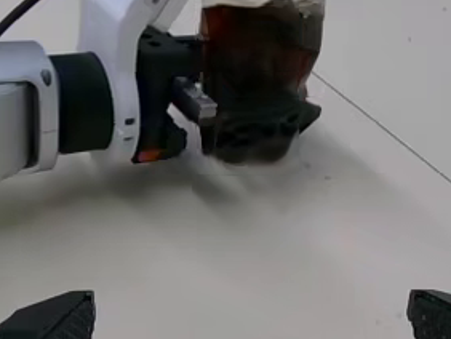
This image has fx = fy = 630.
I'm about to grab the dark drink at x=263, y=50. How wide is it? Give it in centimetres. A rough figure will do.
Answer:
6 centimetres
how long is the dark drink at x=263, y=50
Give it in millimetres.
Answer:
88 millimetres
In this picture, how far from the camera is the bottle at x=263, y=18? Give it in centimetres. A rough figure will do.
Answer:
31 centimetres
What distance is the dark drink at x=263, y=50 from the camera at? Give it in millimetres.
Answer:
324 millimetres
